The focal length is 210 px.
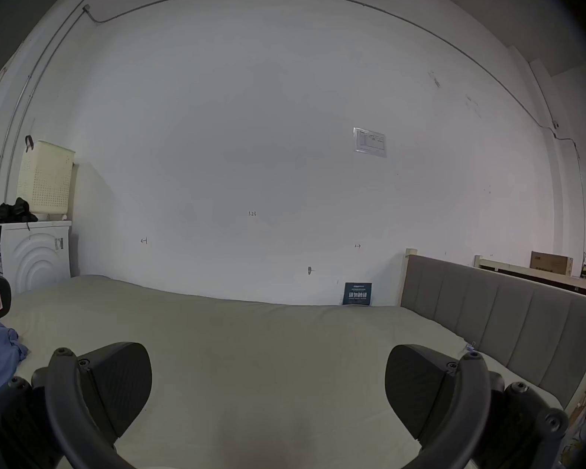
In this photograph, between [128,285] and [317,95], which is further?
[317,95]

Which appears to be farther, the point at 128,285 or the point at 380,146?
the point at 380,146

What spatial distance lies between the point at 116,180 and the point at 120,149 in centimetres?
21.5

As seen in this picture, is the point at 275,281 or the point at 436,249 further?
the point at 436,249

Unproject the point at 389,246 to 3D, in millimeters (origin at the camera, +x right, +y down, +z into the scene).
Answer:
(590, 67, 1207)

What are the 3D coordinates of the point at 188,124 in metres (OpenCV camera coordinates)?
(-0.596, -0.661, 1.036)

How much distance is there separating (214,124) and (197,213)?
0.528 meters

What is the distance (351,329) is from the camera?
0.804 meters

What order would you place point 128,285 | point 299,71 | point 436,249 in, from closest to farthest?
point 128,285 → point 299,71 → point 436,249

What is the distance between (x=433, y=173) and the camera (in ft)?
4.096

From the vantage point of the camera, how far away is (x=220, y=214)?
42.40 inches

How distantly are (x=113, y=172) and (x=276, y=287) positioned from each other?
125.7 cm

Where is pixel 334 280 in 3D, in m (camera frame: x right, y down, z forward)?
(0.236, 0.255, 1.165)

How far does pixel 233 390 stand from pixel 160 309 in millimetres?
563

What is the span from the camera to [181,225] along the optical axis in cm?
104.9

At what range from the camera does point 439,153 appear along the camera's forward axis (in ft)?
4.122

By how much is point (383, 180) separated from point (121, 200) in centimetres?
160.8

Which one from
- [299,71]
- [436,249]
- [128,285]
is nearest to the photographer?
[128,285]

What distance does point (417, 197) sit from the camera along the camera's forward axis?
1230mm

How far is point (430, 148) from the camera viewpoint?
4.082 ft

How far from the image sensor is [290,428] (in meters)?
0.300

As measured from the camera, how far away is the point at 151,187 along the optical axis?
3.341ft

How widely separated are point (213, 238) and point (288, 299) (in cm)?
53.0
